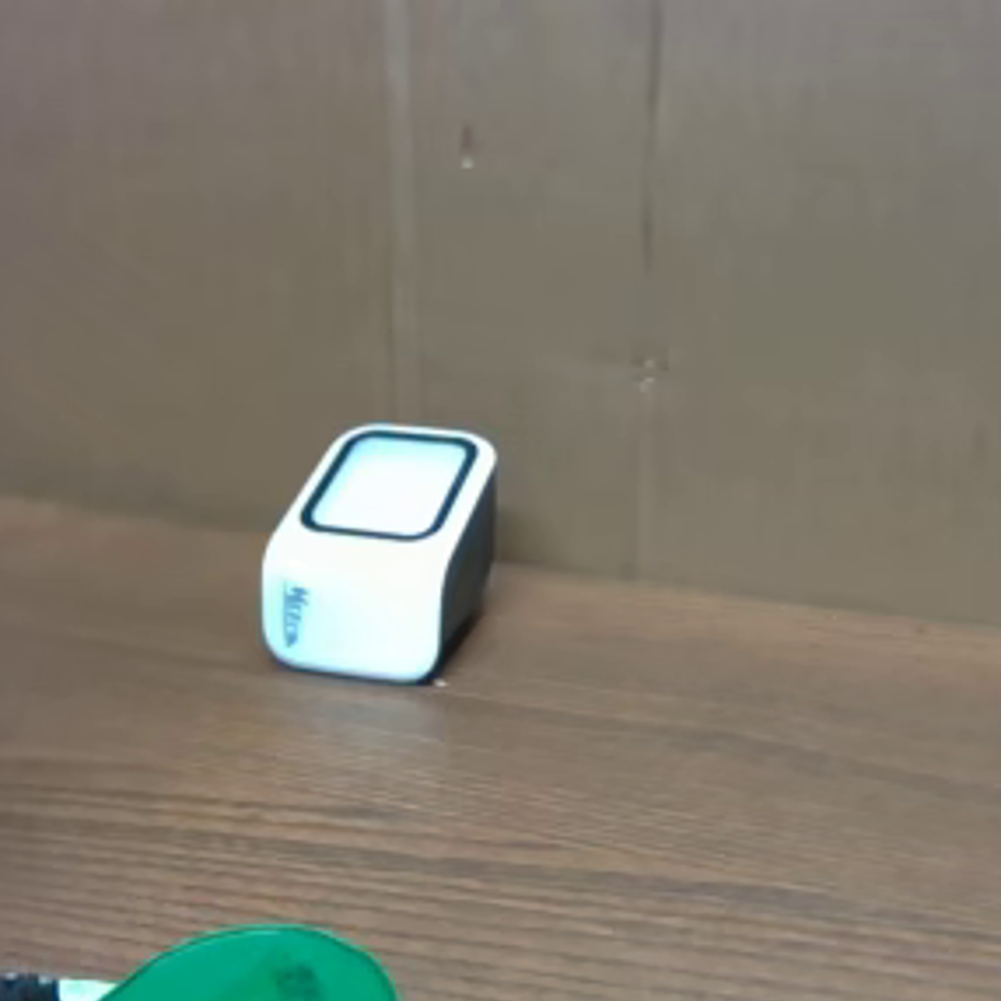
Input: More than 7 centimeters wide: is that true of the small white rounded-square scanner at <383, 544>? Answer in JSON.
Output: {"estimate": true}
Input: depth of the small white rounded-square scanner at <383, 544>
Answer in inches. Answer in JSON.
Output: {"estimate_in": 20.7}
